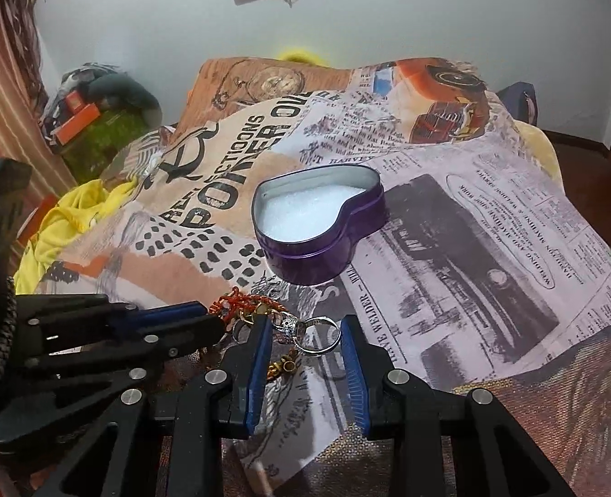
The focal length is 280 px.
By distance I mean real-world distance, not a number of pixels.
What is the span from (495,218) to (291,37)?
138.1 centimetres

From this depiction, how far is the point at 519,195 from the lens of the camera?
0.628ft

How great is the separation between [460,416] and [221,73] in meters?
0.763

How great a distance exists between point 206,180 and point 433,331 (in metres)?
0.284

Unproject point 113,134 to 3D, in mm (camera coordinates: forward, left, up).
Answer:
(1247, 1100, 662)

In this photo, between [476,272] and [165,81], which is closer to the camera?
[476,272]

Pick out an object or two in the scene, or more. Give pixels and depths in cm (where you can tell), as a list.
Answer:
- silver ring [318, 335]
- tin [318, 227]
- red beads [243, 302]: 17.2 cm

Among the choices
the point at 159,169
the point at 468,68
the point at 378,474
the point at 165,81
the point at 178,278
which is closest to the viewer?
the point at 378,474

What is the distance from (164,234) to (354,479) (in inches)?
9.09

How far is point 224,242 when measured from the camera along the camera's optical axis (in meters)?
0.226

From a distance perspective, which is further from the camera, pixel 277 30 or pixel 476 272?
pixel 277 30

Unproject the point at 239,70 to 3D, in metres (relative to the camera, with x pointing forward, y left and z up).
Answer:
(0.571, 0.156, 0.430)

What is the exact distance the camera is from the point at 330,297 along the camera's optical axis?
0.167m

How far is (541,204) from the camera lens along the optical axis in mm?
181

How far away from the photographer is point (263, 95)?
1.767ft

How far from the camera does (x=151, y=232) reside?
0.734 feet

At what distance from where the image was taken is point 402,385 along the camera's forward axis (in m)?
0.071

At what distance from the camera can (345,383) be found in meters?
0.129
